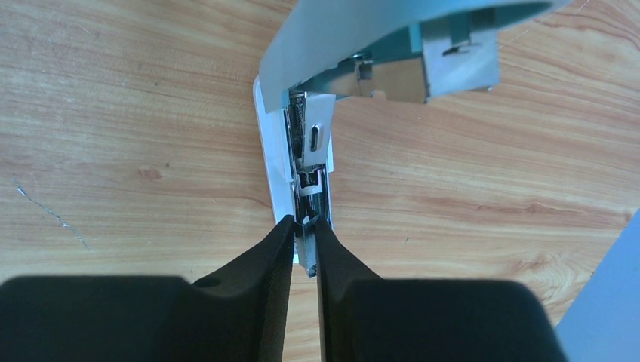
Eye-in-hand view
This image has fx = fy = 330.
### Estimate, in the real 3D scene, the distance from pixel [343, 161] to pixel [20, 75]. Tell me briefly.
A straight line from pixel [343, 161] to pixel [20, 75] would be 136 mm long.

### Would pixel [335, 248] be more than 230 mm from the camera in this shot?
no

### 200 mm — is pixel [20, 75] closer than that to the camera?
yes

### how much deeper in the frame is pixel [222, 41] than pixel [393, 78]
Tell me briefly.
Behind pixel [393, 78], at a greater camera distance, sits pixel [222, 41], by 67 mm.

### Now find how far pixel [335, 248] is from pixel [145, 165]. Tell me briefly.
The estimated distance from pixel [335, 248] to pixel [145, 165] is 94 mm.

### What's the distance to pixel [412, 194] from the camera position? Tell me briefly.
In camera coordinates, pixel [412, 194] has a depth of 200 mm.

